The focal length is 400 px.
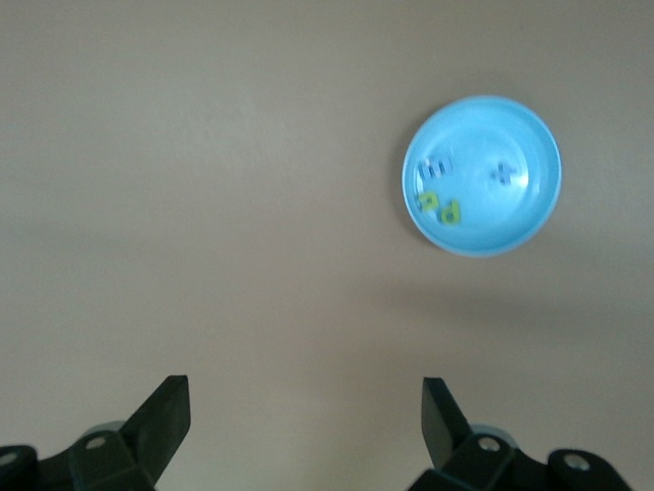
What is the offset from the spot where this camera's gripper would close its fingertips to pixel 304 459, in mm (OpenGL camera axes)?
(-31, -269, -458)

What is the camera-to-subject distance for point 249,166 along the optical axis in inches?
21.61

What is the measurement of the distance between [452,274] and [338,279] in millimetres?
159

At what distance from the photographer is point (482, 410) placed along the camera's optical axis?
23.05 inches

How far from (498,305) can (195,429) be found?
50.2 cm

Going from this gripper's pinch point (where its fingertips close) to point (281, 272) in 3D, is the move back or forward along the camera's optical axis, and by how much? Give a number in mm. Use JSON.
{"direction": "forward", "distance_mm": 408}

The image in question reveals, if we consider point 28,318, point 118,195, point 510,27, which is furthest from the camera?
point 28,318

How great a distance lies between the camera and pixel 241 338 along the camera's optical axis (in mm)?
594

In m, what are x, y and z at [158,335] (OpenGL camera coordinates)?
(-0.262, -0.130, -0.603)

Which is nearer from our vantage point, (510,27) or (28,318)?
(510,27)

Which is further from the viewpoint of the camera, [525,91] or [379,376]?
[379,376]

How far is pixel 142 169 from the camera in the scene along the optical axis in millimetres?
561

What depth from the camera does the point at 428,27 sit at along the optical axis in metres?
0.502

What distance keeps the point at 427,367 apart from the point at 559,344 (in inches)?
7.43

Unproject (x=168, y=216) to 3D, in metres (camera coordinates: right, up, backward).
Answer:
(-0.234, 0.048, -0.570)

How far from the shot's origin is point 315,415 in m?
0.607

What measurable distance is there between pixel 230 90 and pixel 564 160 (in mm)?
454

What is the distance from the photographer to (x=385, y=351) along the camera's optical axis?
581mm

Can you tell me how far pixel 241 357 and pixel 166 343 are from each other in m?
0.119

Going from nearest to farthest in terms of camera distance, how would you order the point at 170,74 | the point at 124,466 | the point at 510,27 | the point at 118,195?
1. the point at 124,466
2. the point at 510,27
3. the point at 170,74
4. the point at 118,195

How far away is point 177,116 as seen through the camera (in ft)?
1.787

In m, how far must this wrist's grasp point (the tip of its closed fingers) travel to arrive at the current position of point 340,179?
0.411

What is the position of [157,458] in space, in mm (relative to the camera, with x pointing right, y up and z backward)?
(-55, -66, -125)

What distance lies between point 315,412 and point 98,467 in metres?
0.552

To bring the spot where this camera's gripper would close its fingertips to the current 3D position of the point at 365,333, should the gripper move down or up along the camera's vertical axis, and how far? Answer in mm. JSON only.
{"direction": "down", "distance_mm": 60}

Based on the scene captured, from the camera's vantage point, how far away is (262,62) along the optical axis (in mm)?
524
